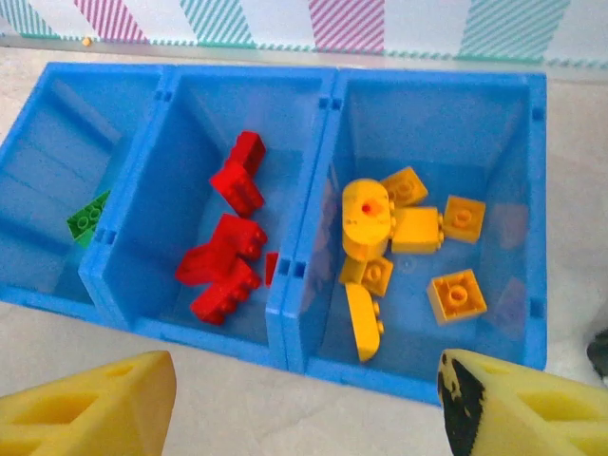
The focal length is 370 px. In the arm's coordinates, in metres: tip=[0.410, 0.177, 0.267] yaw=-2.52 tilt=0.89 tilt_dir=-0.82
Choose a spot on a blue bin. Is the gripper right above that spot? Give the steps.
Blue bin: pixel (469, 130)
Spot straight below the gripper: (349, 387)
Error right in the picture ≈ 0.117 m
Error up in the picture ≈ 0.201 m
Picture right, in the arm's axes = (cos(yaw), sin(yaw)) = (cos(-2.52), sin(-2.52)) = (-0.813, -0.582)
Picture up, in the arm's axes = (-sin(yaw), cos(yaw)) = (0.582, -0.813)
Move = error right · picture right + error up · picture up = 0.117 · (-0.813, -0.582) + 0.201 · (0.582, -0.813) = (0.022, -0.232) m
New position = tip + move = (0.410, 0.177) + (0.022, -0.232) = (0.432, -0.055) m
Length of the move = √(0.022² + (-0.232)²) = 0.233 m
Lined up (within 0.02 m)? 0.233 ≥ 0.02, so no
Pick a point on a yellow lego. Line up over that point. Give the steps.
Yellow lego: pixel (454, 294)
Spot straight below the gripper: (349, 387)
Error right in the picture ≈ 0.086 m
Error up in the picture ≈ 0.066 m
Picture right, in the arm's axes = (cos(yaw), sin(yaw)) = (cos(-2.52), sin(-2.52)) = (-0.813, -0.582)
Picture up, in the arm's axes = (-sin(yaw), cos(yaw)) = (0.582, -0.813)
Move = error right · picture right + error up · picture up = 0.086 · (-0.813, -0.582) + 0.066 · (0.582, -0.813) = (-0.032, -0.104) m
New position = tip + move = (0.410, 0.177) + (-0.032, -0.104) = (0.378, 0.073) m
Length of the move = √((-0.032)² + (-0.104)²) = 0.109 m
Lined up before moving (within 0.02 m)? 0.109 ≥ 0.02, so no
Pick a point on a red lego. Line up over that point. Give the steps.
Red lego: pixel (220, 299)
Spot straight below the gripper: (349, 387)
Error right in the picture ≈ -0.110 m
Error up in the picture ≈ 0.074 m
Picture right, in the arm's axes = (cos(yaw), sin(yaw)) = (cos(-2.52), sin(-2.52)) = (-0.813, -0.582)
Picture up, in the arm's axes = (-sin(yaw), cos(yaw)) = (0.582, -0.813)
Move = error right · picture right + error up · picture up = -0.110 · (-0.813, -0.582) + 0.074 · (0.582, -0.813) = (0.132, 0.004) m
New position = tip + move = (0.410, 0.177) + (0.132, 0.004) = (0.542, 0.181) m
Length of the move = √(0.132² + 0.004²) = 0.132 m
Lined up before moving (within 0.02 m)? 0.132 ≥ 0.02, so no
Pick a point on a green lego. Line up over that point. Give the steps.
Green lego: pixel (83, 222)
Spot straight below the gripper: (349, 387)
Error right in the picture ≈ -0.286 m
Error up in the picture ≈ 0.173 m
Picture right, in the arm's axes = (cos(yaw), sin(yaw)) = (cos(-2.52), sin(-2.52)) = (-0.813, -0.582)
Picture up, in the arm's axes = (-sin(yaw), cos(yaw)) = (0.582, -0.813)
Move = error right · picture right + error up · picture up = -0.286 · (-0.813, -0.582) + 0.173 · (0.582, -0.813) = (0.333, 0.026) m
New position = tip + move = (0.410, 0.177) + (0.333, 0.026) = (0.743, 0.203) m
Length of the move = √(0.333² + 0.026²) = 0.334 m
Lined up before moving (within 0.02 m)? 0.334 ≥ 0.02, so no
